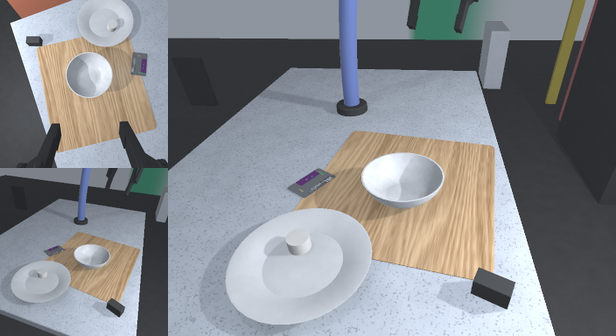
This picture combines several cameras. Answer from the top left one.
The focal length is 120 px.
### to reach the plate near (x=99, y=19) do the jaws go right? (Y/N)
Y

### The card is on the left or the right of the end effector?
right

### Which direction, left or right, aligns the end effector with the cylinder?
right

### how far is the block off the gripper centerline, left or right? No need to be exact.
194 mm to the left

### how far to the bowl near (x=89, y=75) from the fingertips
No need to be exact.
301 mm

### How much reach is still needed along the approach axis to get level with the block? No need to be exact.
344 mm

